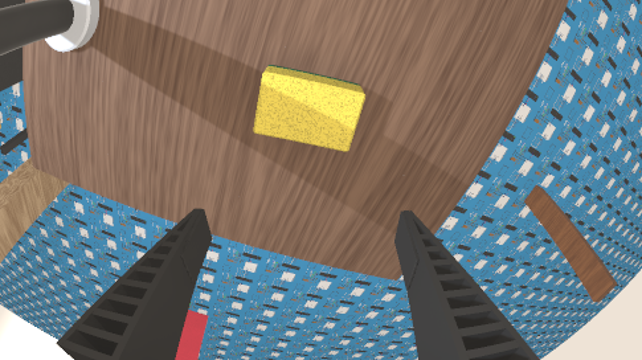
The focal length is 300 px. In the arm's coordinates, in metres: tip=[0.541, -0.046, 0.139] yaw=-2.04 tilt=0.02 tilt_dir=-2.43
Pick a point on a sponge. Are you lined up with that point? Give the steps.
Sponge: at (307, 107)
Going straight down, the gripper lands at: (307, 104)
Gap right in the image ≈ 0.000 m
Gap up in the image ≈ -0.004 m
Image right, in the arm's axes = (cos(yaw), sin(yaw)) = (cos(-2.04), sin(-2.04)) = (-0.452, -0.892)
Image up, in the arm's axes = (-sin(yaw), cos(yaw)) = (0.892, -0.452)
Move = gap right * image right + gap up * image up = 0.000 * (-0.452, -0.892) + (-0.004) * (0.892, -0.452) = (-0.004, 0.002) m
Goal = tip + move = (0.541, -0.046) + (-0.004, 0.002) = (0.537, -0.044) m
Distance to move = sqrt((-0.004)^2 + 0.002^2) = 0.004 m
Lined up (within 0.02 m)? 0.004 < 0.02, so yes
